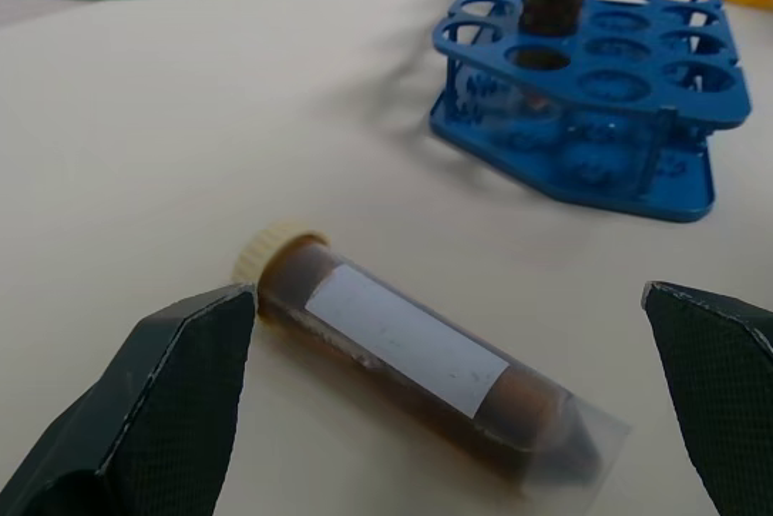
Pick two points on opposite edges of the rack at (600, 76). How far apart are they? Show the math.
Real size ≈ 12.5 cm
Endpoints: (447, 64), (748, 89)
Apparent size = sqrt((748 - 447)^2 + (89 - 64)^2) = 302 px
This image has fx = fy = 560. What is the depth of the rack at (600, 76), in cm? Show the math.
Distance = focal length * real size / apparent size = 560 * 12.5 / 302 = 23.2 cm
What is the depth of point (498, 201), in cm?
24.4
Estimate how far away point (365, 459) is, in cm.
15.3
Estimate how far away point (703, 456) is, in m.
0.08
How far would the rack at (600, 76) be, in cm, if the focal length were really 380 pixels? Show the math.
Distance = focal length * real size / apparent size = 380 * 12.5 / 302 = 15.7 cm
